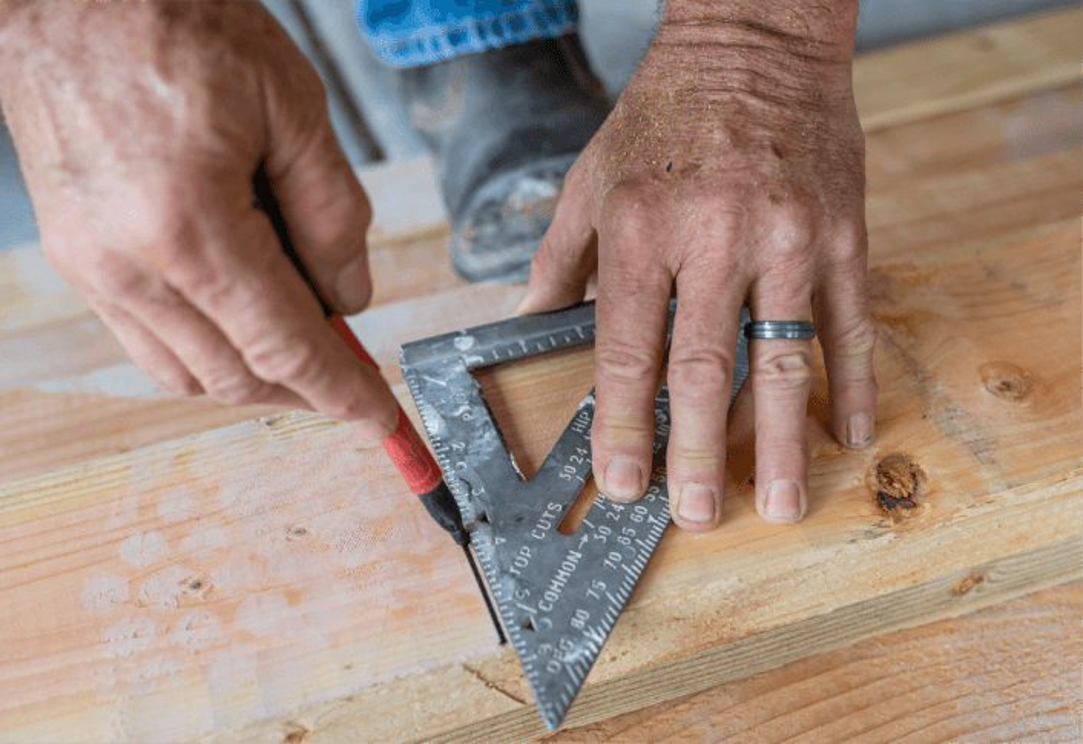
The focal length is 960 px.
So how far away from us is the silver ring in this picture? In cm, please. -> 30.0 centimetres.
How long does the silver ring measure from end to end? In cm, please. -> 2.2 centimetres.
